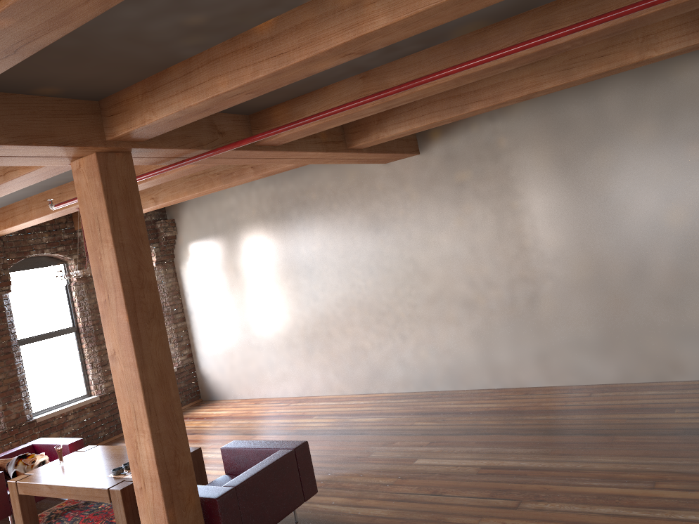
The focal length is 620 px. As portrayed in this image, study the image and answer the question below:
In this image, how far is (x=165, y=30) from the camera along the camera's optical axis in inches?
121

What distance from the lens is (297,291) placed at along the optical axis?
9332 mm

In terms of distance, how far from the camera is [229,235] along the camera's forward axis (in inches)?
390

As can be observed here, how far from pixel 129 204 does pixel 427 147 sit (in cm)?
452

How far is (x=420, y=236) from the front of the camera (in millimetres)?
8112

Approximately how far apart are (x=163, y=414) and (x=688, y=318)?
5.36 m

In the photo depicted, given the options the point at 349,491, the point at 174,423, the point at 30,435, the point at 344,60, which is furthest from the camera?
the point at 30,435

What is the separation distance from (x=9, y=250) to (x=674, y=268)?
816 centimetres

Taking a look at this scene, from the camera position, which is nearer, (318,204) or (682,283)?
(682,283)

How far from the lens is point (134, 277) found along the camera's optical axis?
4.23 metres

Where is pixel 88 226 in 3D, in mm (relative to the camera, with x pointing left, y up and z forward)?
(1782, 243, 4252)

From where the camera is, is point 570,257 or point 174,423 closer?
point 174,423

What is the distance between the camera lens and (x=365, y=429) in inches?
287

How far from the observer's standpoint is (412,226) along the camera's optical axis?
8156 millimetres

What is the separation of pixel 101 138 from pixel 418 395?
219 inches

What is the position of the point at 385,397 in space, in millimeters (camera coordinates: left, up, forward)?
(-479, -1828, 8487)

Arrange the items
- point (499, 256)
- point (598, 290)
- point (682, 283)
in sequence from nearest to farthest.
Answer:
point (682, 283) < point (598, 290) < point (499, 256)

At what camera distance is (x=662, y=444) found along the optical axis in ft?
17.2

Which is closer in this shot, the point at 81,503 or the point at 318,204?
the point at 81,503

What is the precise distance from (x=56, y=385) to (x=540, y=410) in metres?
6.50

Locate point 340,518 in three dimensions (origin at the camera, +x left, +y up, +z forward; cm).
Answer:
(8, -205, 510)

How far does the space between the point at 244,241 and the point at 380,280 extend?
246 cm

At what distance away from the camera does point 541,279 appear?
24.1ft
